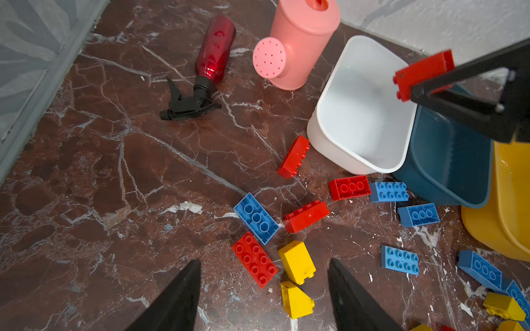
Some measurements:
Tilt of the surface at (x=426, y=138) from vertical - 90°
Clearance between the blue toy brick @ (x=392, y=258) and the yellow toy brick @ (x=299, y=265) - 13.3 cm
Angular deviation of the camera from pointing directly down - 22°
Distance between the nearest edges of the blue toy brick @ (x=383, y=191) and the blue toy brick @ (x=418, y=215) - 1.0 cm
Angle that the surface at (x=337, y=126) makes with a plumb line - 89°
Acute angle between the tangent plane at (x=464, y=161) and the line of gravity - 6°
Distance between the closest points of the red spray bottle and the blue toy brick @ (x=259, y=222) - 13.0 cm
